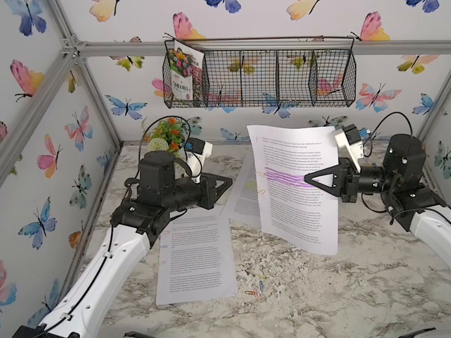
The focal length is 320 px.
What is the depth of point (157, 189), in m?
0.57
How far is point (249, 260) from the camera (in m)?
0.93
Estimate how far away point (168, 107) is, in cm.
96.1
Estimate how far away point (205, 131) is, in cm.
123.4
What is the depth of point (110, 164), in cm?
123.2
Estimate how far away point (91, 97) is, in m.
1.07
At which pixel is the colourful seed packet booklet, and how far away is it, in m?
(182, 67), 0.914 m
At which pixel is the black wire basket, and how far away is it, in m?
(243, 73), 1.001 m
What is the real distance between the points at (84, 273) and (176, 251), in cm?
49.1
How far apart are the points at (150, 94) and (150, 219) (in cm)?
68.6
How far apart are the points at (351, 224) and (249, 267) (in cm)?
35.5
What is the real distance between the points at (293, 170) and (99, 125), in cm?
81.3
